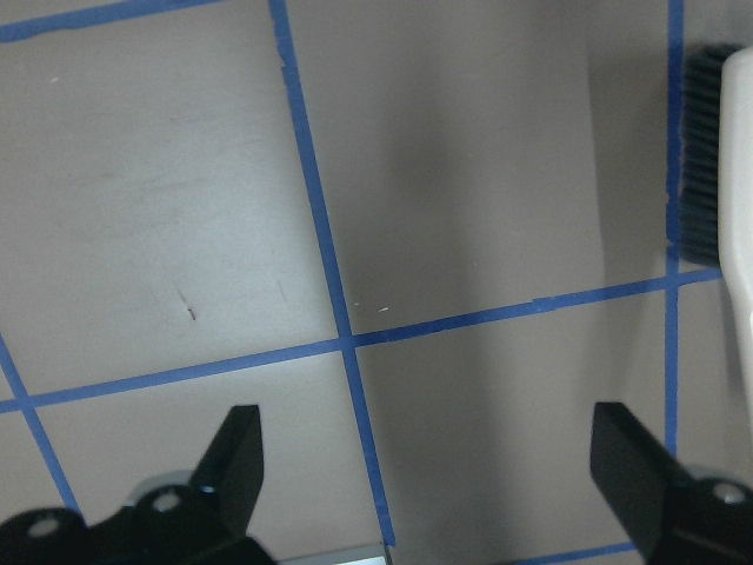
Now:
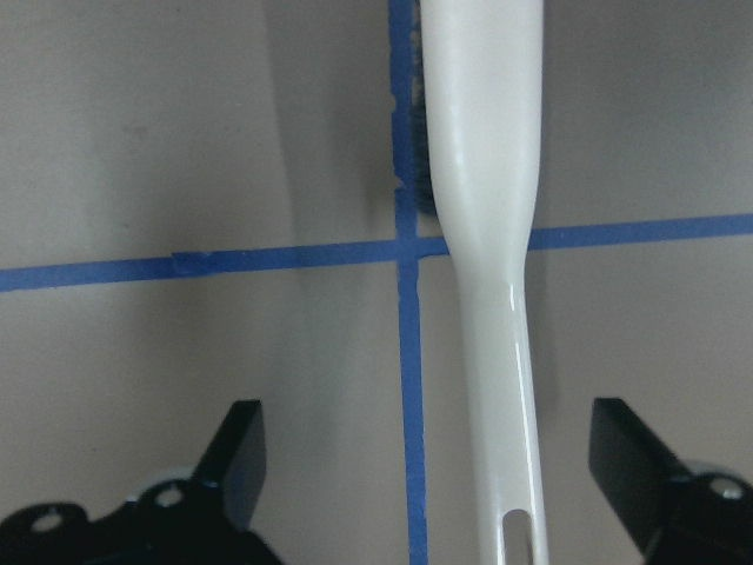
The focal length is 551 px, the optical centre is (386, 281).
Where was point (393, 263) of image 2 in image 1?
[663, 291]
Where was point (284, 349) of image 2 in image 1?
[594, 349]
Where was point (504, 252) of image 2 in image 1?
out of view
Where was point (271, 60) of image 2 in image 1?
[597, 182]
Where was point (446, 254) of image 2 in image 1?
[695, 282]
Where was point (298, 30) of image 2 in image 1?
[613, 163]
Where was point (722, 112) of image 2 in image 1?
out of view
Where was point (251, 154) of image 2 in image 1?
[582, 237]
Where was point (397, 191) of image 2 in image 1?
[667, 248]
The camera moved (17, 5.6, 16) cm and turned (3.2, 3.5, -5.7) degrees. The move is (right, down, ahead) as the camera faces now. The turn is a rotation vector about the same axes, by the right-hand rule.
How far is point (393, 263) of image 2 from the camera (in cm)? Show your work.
In image 1: (663, 291)
Lens distortion: small
Corrected for the turn = (663, 291) rotated by (-3.2, -3.5, 5.7) degrees = (619, 346)
Shift in x = 619 - 393 = 226 px
Pixels from centre = 619 - 386 = 233 px
Depth = (focal length · move right - pixels from centre · move ahead) / shift = (551 · 17 - 233 · 16) / 226 = (9367 - 3728) / 226 = 5639 / 226 = 25.0 cm
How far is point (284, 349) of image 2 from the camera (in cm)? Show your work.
In image 1: (594, 349)
Lens distortion: small
Corrected for the turn = (594, 349) rotated by (-3.2, -3.5, 5.7) degrees = (549, 397)
Shift in x = 549 - 284 = 265 px
Pixels from centre = 549 - 386 = 163 px
Depth = (focal length · move right - pixels from centre · move ahead) / shift = (551 · 17 - 163 · 16) / 265 = (9367 - 2608) / 265 = 6759 / 265 = 25.5 cm
